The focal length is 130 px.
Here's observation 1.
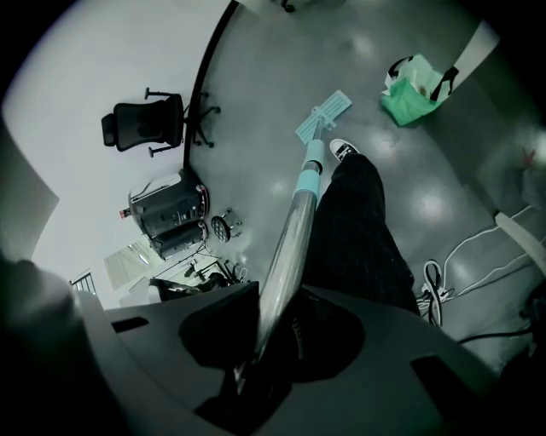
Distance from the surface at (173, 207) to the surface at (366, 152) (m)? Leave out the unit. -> 2.03
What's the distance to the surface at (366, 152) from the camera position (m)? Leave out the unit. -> 0.55
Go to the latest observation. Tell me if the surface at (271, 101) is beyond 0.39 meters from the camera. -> Yes.
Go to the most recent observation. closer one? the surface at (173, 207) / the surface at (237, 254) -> surface at (173, 207)
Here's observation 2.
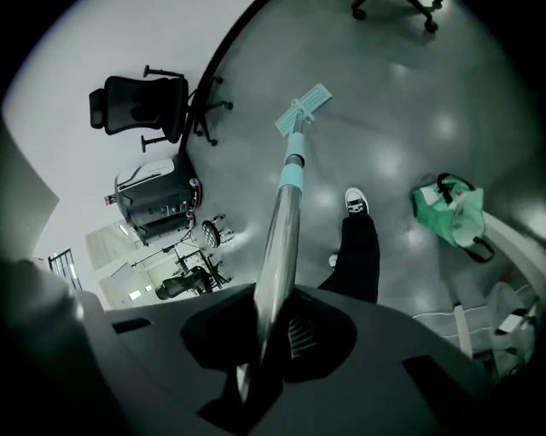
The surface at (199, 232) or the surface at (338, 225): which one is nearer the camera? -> surface at (338, 225)
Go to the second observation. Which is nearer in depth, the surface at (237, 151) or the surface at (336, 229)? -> surface at (336, 229)
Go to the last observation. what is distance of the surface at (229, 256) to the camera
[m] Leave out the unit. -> 1.79
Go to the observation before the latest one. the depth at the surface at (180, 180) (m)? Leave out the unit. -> 1.60
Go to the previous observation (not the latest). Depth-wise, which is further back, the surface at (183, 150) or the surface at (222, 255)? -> surface at (222, 255)
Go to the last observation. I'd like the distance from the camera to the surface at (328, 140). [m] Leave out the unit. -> 0.58
